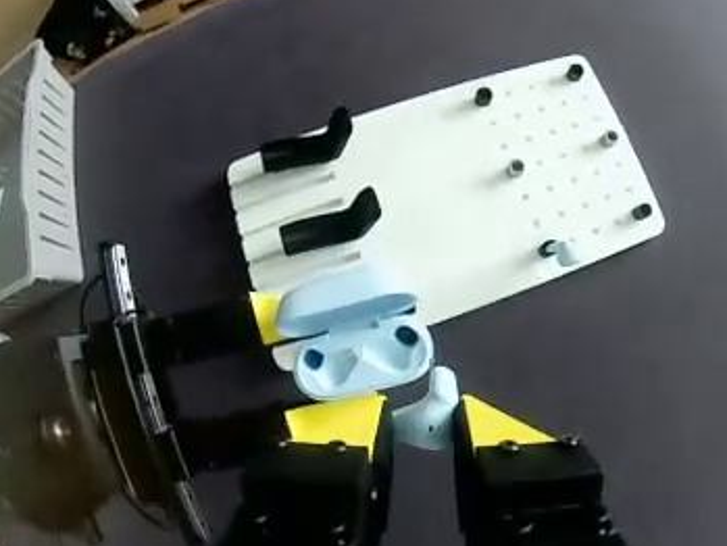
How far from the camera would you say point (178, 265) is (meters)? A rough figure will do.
Looks like 0.32 m.
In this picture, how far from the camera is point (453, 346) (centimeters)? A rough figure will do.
About 29 cm.
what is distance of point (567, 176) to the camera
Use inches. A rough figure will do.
Estimated at 11 in.
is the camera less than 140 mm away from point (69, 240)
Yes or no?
no
